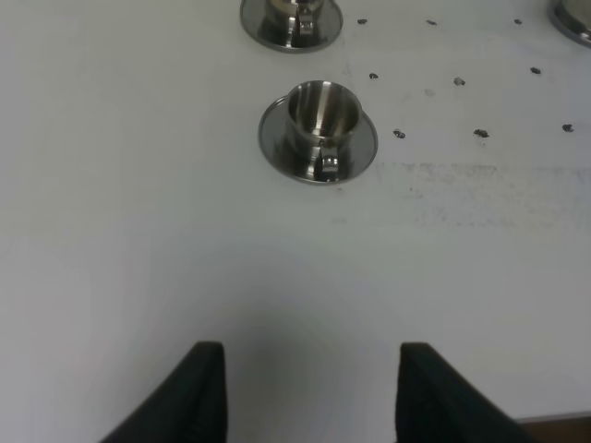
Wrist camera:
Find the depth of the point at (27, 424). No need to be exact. About 12 inches
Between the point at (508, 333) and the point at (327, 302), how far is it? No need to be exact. About 5 inches
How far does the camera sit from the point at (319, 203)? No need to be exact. About 16 inches
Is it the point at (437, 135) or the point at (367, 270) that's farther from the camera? The point at (437, 135)
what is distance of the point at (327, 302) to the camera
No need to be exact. About 15 inches
